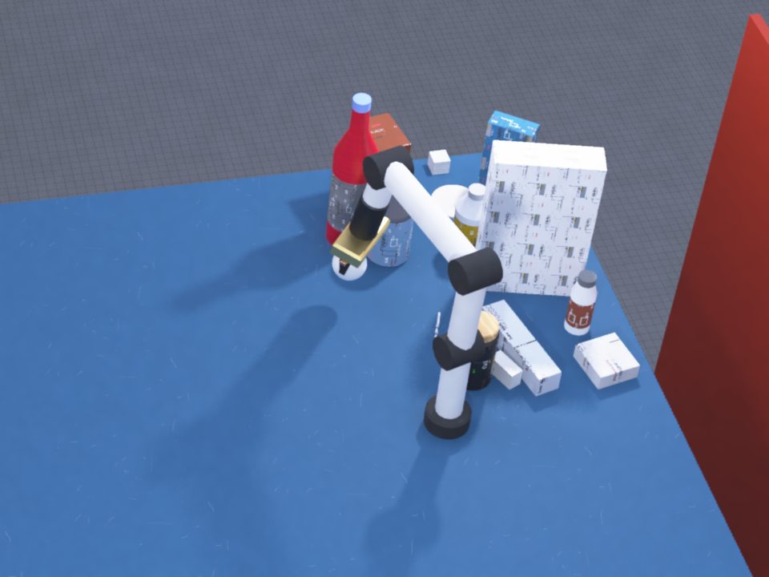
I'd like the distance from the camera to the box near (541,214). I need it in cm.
About 327 centimeters.
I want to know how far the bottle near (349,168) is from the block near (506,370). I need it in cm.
About 42 centimeters.
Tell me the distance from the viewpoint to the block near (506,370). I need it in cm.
About 322 centimeters.
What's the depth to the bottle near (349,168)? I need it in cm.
About 331 centimeters.
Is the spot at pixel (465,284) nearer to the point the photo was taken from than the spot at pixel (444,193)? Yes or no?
Yes.
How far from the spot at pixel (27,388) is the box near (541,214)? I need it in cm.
About 87 centimeters.
